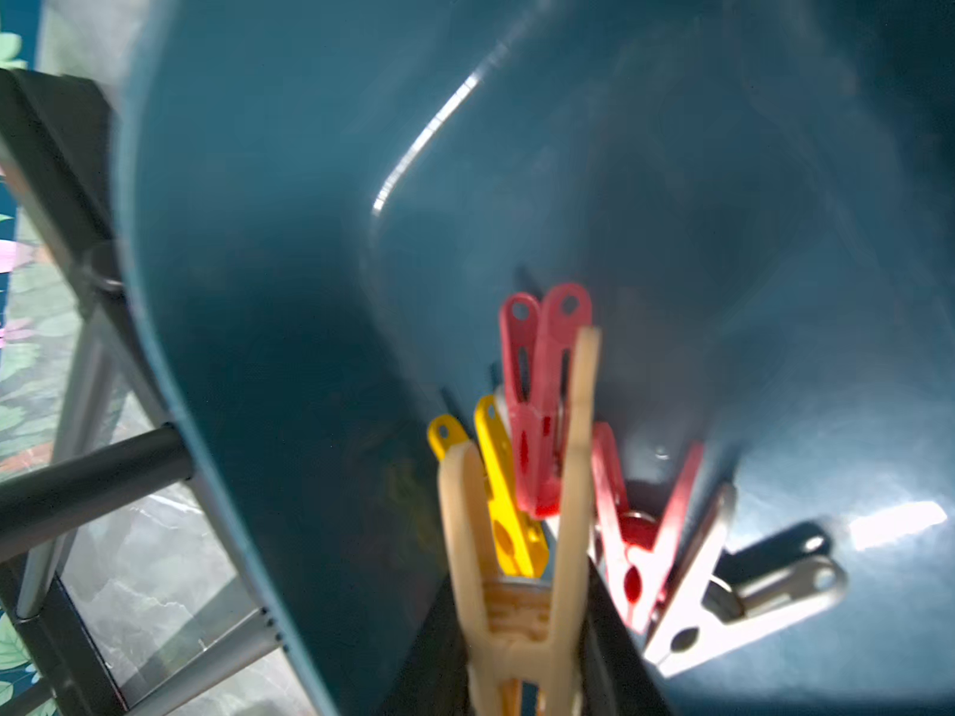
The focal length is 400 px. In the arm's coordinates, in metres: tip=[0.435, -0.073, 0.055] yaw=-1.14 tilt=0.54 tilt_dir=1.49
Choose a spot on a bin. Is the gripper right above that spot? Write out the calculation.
Bin: pixel (292, 247)
Where the gripper would land: (543, 534)
Gap right in the picture ≈ -0.082 m
Gap up in the picture ≈ 0.072 m
Picture right, in the arm's axes = (cos(yaw), sin(yaw)) = (cos(-1.14), sin(-1.14)) = (0.418, -0.909)
Picture up, in the arm's axes = (-sin(yaw), cos(yaw)) = (0.909, 0.418)
Move = gap right × picture right + gap up × picture up = -0.082 × (0.418, -0.909) + 0.072 × (0.909, 0.418) = (0.031, 0.105) m
Target = tip + move = (0.435, -0.073) + (0.031, 0.105) = (0.466, 0.032) m
Length of the move = √(0.031² + 0.105²) = 0.109 m
Lined up (within 0.02 m)? 0.109 ≥ 0.02, so no
